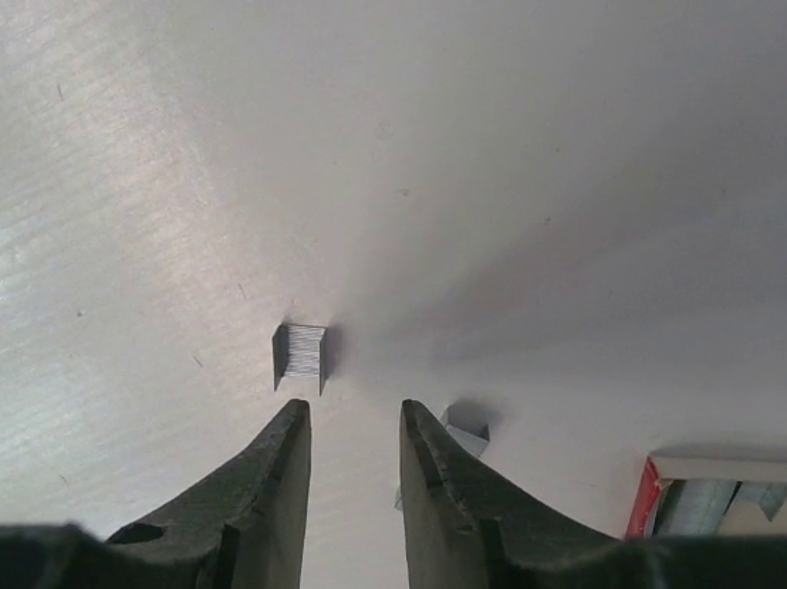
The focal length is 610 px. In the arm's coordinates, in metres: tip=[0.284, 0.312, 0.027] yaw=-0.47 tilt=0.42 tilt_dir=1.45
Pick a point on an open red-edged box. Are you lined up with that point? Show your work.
Open red-edged box: at (782, 490)
Going straight down, the gripper lands at: (363, 373)
Offset right in the image ≈ 0.111 m
Offset up in the image ≈ -0.022 m
Image right, in the arm's axes = (cos(yaw), sin(yaw)) = (cos(-0.47), sin(-0.47)) = (0.892, -0.453)
Image up, in the arm's axes = (-sin(yaw), cos(yaw)) = (0.453, 0.892)
Move = offset right × image right + offset up × image up = 0.111 × (0.892, -0.453) + (-0.022) × (0.453, 0.892) = (0.089, -0.070) m
Target = tip + move = (0.284, 0.312) + (0.089, -0.070) = (0.373, 0.242) m
Distance to move = √(0.089² + (-0.070)²) = 0.113 m
Lined up (within 0.02 m)? 0.113 ≥ 0.02, so no
